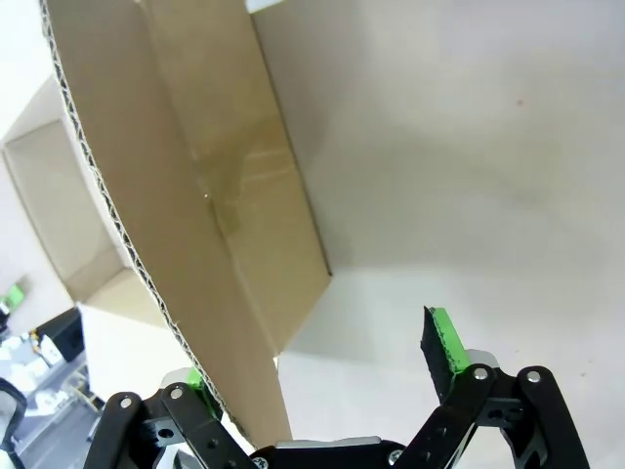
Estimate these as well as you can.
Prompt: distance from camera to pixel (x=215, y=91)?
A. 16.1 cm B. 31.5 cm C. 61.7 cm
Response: A.

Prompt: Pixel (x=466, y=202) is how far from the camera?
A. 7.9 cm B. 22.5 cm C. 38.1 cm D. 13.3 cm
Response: B.

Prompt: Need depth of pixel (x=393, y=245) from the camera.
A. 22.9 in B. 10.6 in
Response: B.

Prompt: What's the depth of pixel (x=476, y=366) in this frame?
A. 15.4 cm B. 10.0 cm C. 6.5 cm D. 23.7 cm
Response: B.

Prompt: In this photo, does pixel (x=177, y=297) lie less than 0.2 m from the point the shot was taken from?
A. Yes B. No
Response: A.

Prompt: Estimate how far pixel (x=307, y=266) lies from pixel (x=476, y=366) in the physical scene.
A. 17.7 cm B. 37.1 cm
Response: A.

